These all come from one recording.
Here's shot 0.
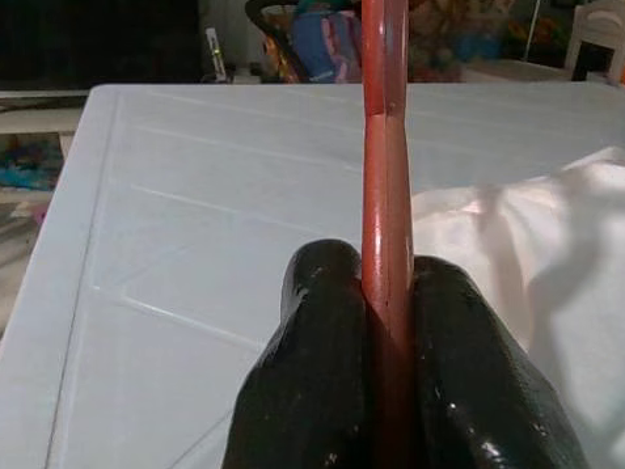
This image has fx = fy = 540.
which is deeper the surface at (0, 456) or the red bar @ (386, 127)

the surface at (0, 456)

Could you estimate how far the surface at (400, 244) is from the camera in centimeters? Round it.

about 8 cm

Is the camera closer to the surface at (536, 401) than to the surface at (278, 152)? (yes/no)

yes

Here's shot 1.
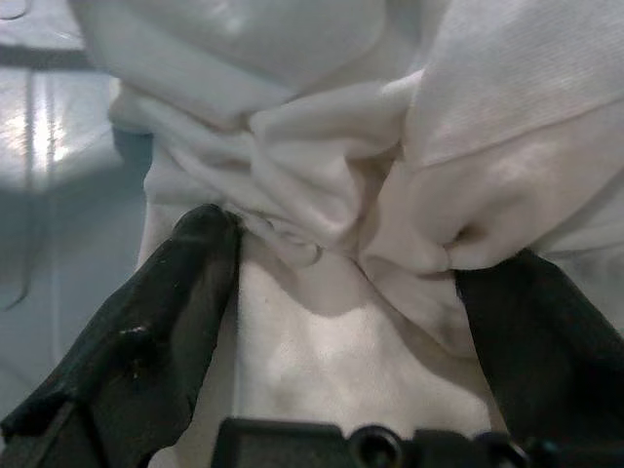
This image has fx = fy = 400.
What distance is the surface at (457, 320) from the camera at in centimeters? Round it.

about 9 cm

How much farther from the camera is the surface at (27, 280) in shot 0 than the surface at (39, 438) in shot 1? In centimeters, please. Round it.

20 cm

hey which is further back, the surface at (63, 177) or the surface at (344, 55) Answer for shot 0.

the surface at (344, 55)

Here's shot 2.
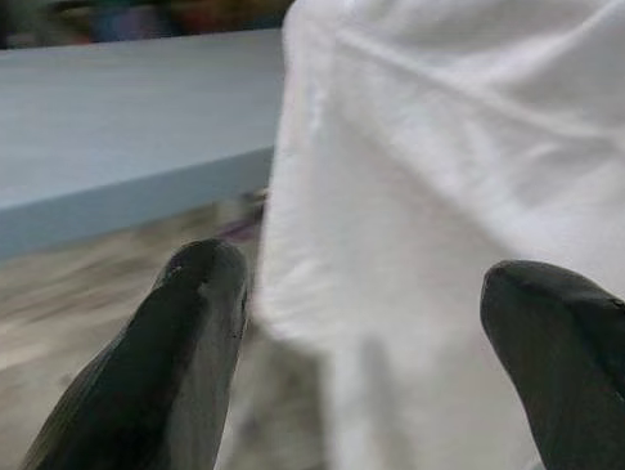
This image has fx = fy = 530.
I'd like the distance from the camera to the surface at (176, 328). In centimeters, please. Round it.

about 7 cm

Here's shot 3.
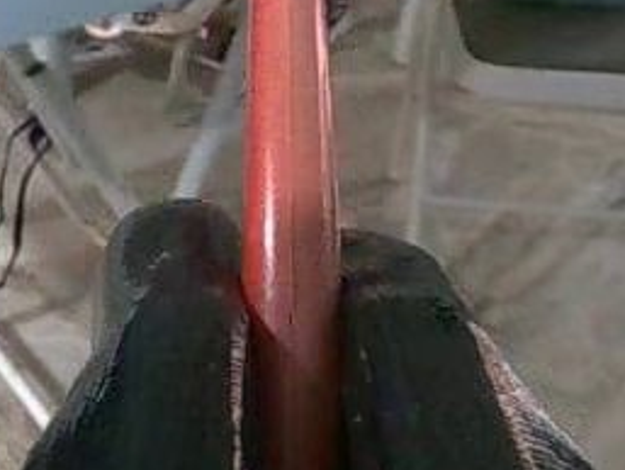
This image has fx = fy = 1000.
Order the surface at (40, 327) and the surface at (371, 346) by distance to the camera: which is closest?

the surface at (371, 346)

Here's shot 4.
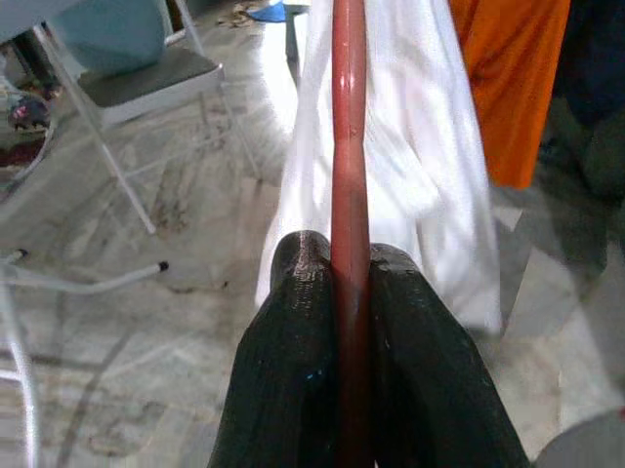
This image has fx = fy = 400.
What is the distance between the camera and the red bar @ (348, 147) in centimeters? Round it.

about 9 cm

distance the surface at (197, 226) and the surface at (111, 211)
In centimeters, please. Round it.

about 33 cm

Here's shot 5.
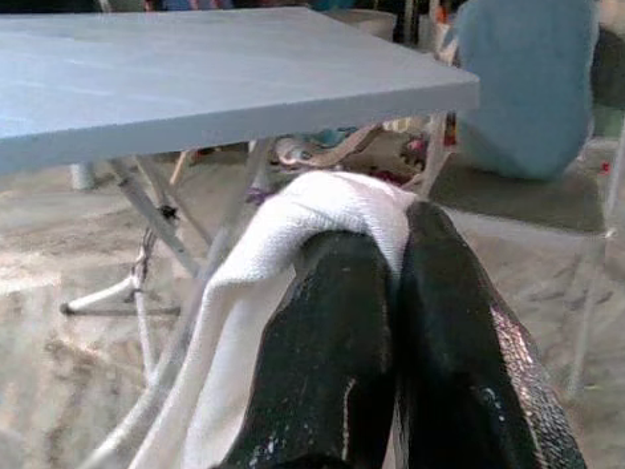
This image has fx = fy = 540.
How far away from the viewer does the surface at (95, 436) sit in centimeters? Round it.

about 109 cm

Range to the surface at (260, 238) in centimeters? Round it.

about 9 cm

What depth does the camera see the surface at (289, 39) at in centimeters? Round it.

about 94 cm

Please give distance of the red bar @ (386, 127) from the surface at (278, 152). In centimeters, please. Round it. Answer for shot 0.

about 41 cm

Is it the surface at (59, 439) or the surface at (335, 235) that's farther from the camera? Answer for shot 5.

the surface at (59, 439)

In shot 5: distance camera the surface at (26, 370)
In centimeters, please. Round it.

about 124 cm

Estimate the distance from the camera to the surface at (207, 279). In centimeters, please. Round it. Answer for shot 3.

about 8 cm

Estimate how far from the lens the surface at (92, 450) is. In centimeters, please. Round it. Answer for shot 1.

about 11 cm

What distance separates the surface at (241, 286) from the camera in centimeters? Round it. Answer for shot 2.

about 9 cm

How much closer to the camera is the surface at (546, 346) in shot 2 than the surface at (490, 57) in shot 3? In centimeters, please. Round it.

112 cm

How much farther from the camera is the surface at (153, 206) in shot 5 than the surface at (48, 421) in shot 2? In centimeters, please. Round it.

82 cm

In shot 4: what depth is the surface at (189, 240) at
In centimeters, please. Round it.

about 120 cm

